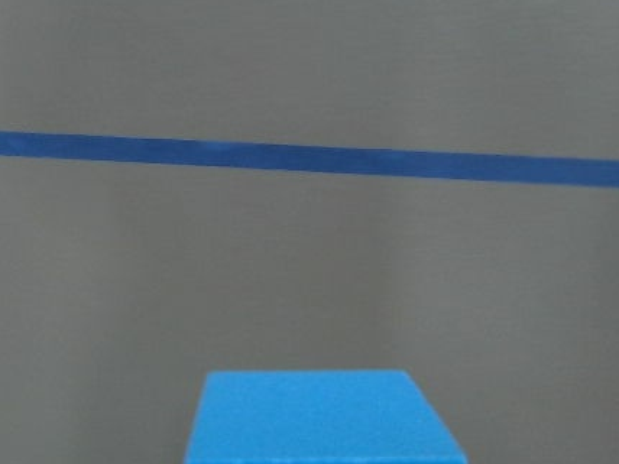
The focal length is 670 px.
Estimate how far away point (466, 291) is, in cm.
25.2
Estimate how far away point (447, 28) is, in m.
0.249
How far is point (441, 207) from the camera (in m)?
0.252
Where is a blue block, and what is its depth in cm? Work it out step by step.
Pixel: (300, 454)
Opposite edges: (187, 453), (462, 453)
Apparent size = 462 - 187 = 275 px
Physical size ≈ 4.7 cm
Depth = focal length · physical size / apparent size = 670 · 4.7 / 275 = 11.5 cm
